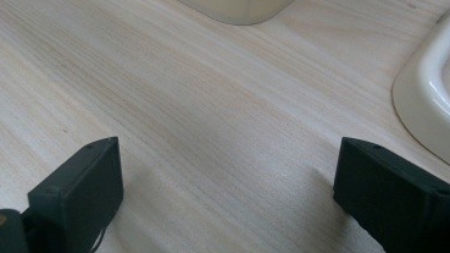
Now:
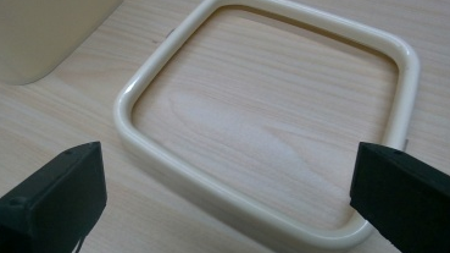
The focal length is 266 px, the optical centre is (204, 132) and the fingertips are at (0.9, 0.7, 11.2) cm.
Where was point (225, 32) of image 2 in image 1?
out of view
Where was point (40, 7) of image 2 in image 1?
out of view
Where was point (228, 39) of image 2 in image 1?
out of view
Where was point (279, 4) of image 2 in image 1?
out of view
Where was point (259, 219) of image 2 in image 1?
out of view
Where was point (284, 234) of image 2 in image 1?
out of view
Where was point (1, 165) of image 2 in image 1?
[229, 125]
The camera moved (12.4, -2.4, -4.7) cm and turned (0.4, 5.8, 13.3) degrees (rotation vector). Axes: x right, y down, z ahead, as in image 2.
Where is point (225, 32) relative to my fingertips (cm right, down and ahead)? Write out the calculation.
In image 1: out of view, so can't triangulate
Estimated depth ~ 21.2 cm
Right of the camera = (x - centre x) * depth / focal length = (225 - 204) * 21.2 / 266 = 1.7 cm
Down from the camera = (y - centre y) * depth / focal length = (32 - 132) * 21.2 / 266 = -8.0 cm
From the fingertips = (right, down, depth) - fingertips = (1.7, -8.0, 21.2) - (0.9, 0.7, 11.2) = (0.8, -8.7, 10.0) cm
If I closed now, would that point be between the fingertips? no
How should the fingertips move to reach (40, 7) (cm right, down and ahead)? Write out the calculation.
In image 1: out of view, so can't triangulate
Estimated depth ~ 17.3 cm
Right of the camera ~ -10.8 cm
Down from the camera ~ -8.2 cm
From the fingertips = (right, down, depth) - fingertips = (-10.8, -8.2, 17.3) - (0.9, 0.7, 11.2) = (-11.7, -8.9, 6.1) cm
If I closed now, would that point be between the fingertips? no
